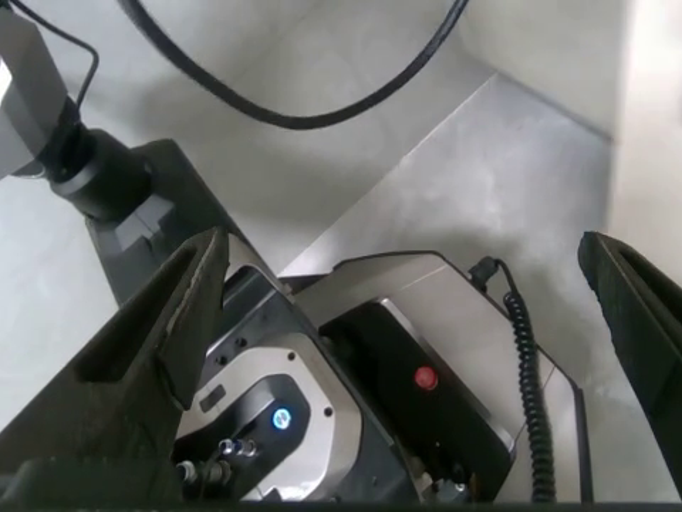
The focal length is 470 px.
- camera proximity the spot at pixel x=611, y=43 vs the spot at pixel x=255, y=127: spot at pixel x=611, y=43
- d(the spot at pixel x=563, y=386, the spot at pixel x=110, y=74) (mm): 650
- the spot at pixel x=110, y=74 rearward offset from the spot at pixel x=563, y=386 (mm): 115
- the spot at pixel x=529, y=445 depth estimate (mm): 473
- the spot at pixel x=370, y=188 camera depth (mm): 984
